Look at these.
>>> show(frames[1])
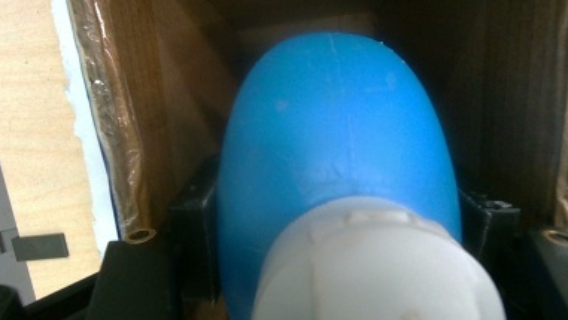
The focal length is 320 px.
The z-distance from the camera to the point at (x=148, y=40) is 3 inches.
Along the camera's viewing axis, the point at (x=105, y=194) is 10 inches out.
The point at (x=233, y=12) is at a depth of 7 inches.
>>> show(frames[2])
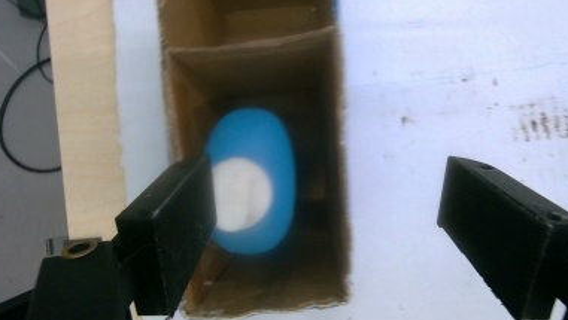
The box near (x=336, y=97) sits 7 inches from the camera.
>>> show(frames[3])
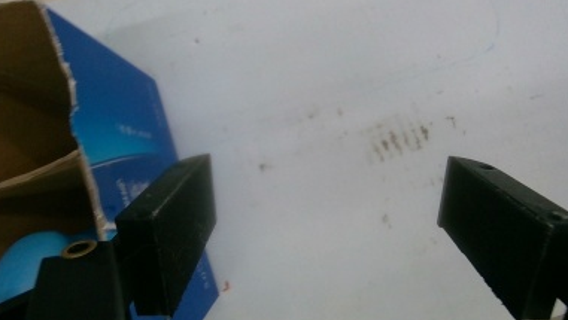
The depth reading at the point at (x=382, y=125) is 14 inches.
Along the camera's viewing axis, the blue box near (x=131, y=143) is 10 inches out.
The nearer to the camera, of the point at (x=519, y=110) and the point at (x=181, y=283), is the point at (x=181, y=283).
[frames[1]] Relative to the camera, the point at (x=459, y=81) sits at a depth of 4 inches.
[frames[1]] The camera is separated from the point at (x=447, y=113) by 5 inches.
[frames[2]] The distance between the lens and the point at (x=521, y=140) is 13 inches.
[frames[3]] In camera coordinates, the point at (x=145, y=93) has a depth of 13 inches.
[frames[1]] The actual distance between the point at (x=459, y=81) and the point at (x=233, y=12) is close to 4 inches.
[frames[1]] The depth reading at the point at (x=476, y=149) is 3 inches.
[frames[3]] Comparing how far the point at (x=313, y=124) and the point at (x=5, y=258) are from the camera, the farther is the point at (x=313, y=124).
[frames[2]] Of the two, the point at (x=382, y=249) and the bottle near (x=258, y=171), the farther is the point at (x=382, y=249).
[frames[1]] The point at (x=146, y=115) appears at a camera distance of 3 inches.
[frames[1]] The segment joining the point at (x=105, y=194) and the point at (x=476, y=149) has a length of 10 inches.
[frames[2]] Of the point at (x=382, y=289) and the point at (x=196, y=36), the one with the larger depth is the point at (x=382, y=289).
